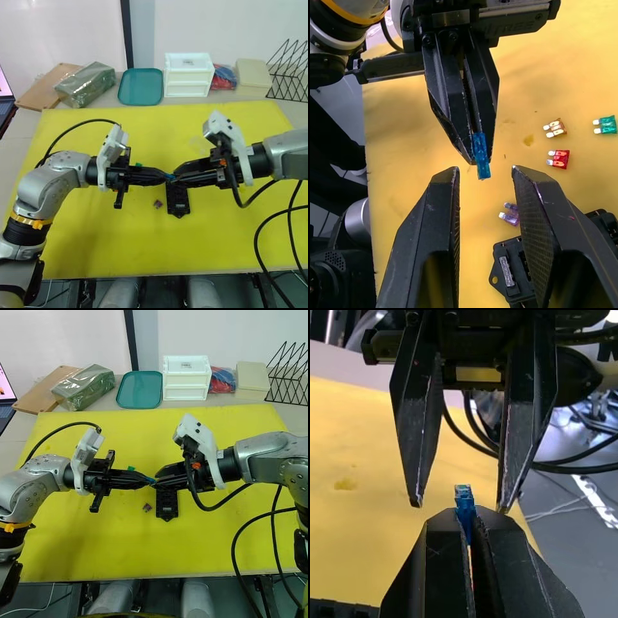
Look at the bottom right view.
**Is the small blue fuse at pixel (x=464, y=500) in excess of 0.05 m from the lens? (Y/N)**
Y

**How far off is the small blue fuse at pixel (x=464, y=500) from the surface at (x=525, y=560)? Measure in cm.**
I'd say 3.2 cm.

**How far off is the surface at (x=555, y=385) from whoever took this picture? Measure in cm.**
It's 12.7 cm away.

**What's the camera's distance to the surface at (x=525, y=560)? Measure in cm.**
Looks like 7.0 cm.

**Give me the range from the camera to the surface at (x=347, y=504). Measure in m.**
I'd estimate 0.290 m.

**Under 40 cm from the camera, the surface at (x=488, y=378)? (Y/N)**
Y

